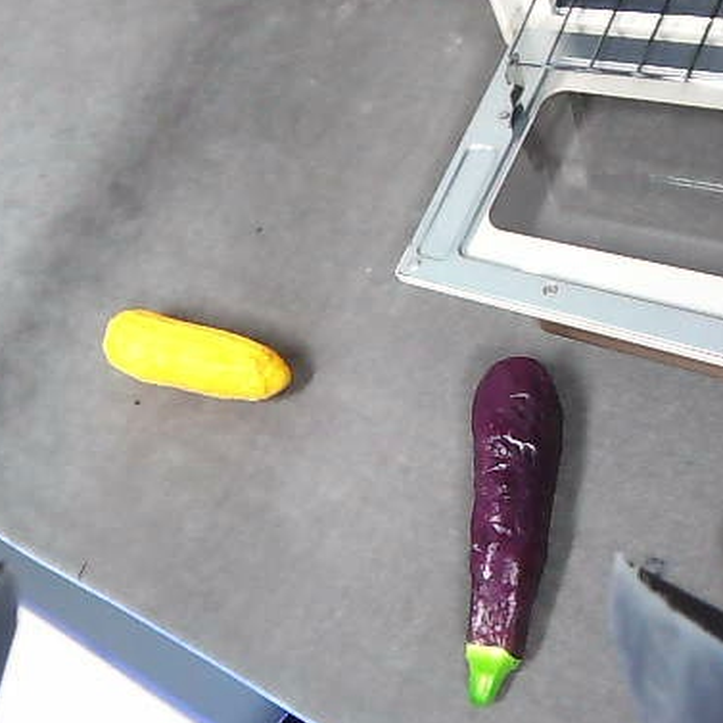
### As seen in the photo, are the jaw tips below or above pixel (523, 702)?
Above.

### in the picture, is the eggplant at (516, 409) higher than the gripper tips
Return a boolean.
True.

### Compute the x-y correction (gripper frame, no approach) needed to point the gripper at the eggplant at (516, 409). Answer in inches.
Right 3.7 in, then down 3.0 in.

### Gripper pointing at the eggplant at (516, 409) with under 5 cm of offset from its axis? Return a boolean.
false

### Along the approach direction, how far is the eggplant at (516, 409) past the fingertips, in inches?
Roughly 10.9 in.

